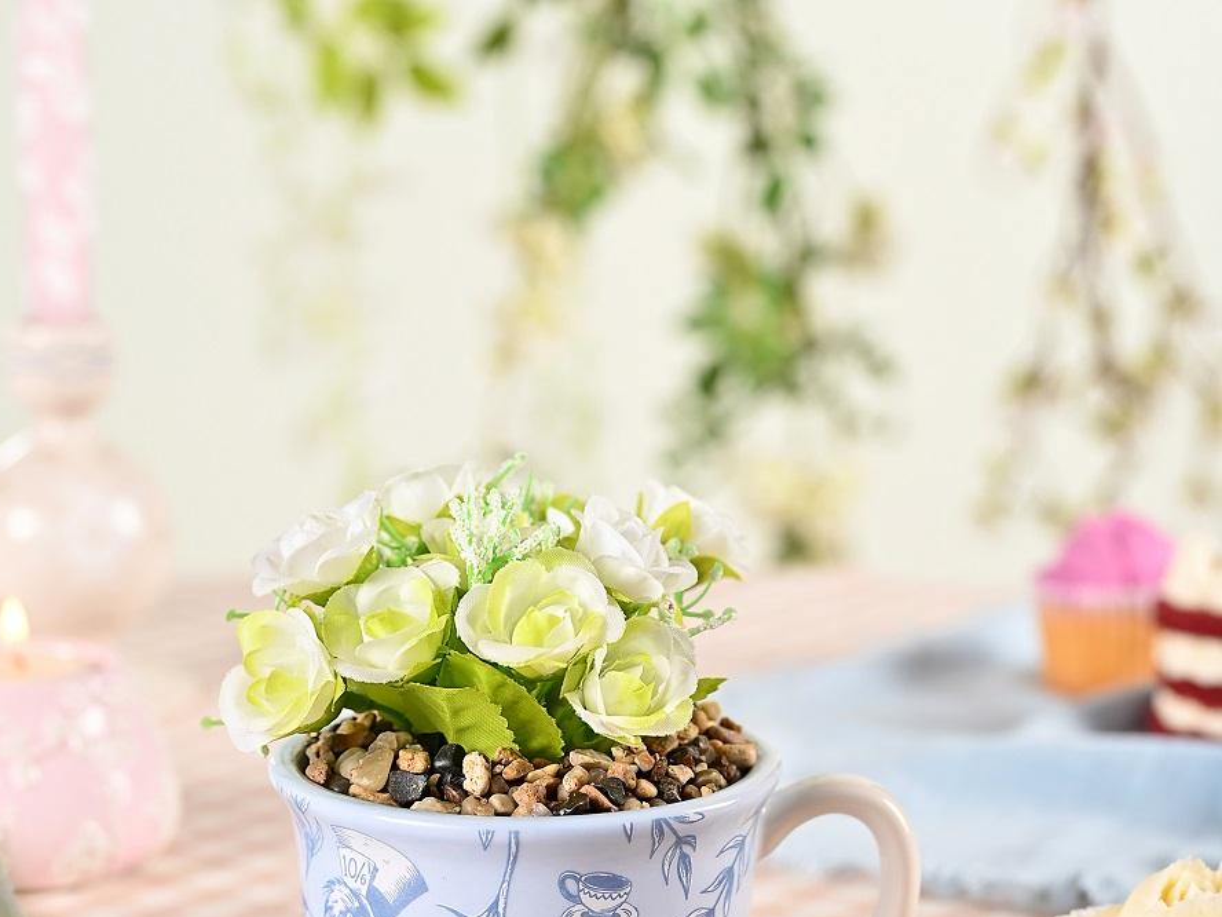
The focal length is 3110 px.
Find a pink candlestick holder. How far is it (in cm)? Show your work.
Pixel: (66, 500)
Edge pixels: (52, 327), (77, 635)
Span in pixels = sqrt((77 - 52)^2 + (635 - 327)^2) = 309 px
Real span: about 11.1 cm
Distance from the camera = focal length * real span / span in pixels = 3110 * 11.1 / 309 = 111.7 cm
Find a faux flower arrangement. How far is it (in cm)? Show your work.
Pixel: (486, 614)
Edge pixels: (238, 635), (742, 569)
Span in pixels = sqrt((742 - 238)^2 + (635 - 569)^2) = 508 px
Real span: about 11.2 cm
Distance from the camera = focal length * real span / span in pixels = 3110 * 11.2 / 508 = 68.6 cm
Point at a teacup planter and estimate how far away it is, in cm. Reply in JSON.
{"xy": [529, 791], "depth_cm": 67.2}
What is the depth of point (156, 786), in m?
0.92
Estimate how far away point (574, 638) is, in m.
0.67
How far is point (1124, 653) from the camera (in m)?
1.15
